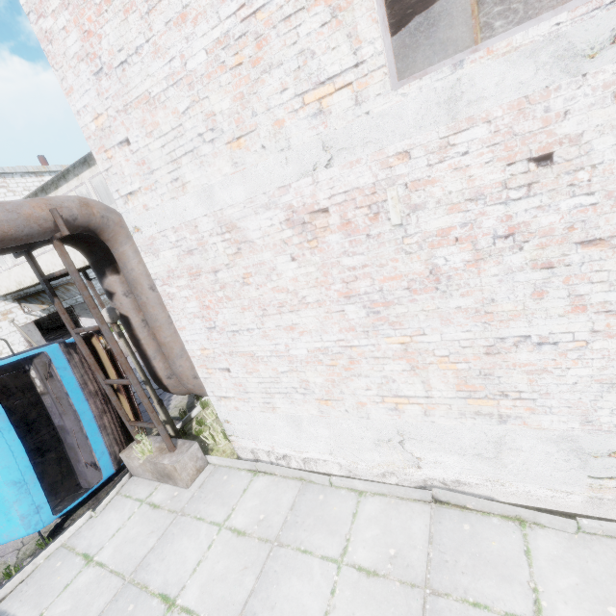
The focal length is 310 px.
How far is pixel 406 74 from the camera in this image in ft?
31.8

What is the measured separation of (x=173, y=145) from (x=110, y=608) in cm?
610

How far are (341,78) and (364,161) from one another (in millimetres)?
714

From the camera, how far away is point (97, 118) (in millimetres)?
4023

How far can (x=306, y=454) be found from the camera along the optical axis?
16.8 ft

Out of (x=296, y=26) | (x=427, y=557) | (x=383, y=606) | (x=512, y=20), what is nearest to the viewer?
(x=296, y=26)

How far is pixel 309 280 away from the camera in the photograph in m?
3.73

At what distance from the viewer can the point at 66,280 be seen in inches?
808

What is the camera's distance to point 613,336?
8.87 feet

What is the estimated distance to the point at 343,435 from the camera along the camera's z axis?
4594 mm

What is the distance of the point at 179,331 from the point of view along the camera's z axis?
16.9ft

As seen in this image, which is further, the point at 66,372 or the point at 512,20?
the point at 512,20

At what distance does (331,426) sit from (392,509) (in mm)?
1331

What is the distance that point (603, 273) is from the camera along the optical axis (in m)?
2.55

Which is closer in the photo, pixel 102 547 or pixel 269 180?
pixel 269 180

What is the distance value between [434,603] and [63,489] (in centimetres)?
714

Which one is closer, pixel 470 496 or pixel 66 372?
pixel 470 496

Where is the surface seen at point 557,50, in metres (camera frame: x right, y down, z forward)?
(1.74, -1.80, 2.15)

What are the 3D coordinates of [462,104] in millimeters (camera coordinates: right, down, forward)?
(1241, -1636, 2475)

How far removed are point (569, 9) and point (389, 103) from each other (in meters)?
1.26

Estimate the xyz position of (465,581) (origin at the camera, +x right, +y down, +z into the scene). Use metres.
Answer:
(1.68, 2.92, 3.29)

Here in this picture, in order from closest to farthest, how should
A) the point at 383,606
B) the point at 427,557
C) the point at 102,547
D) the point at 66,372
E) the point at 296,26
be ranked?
the point at 296,26, the point at 383,606, the point at 427,557, the point at 102,547, the point at 66,372

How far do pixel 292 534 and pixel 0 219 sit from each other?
18.8 ft
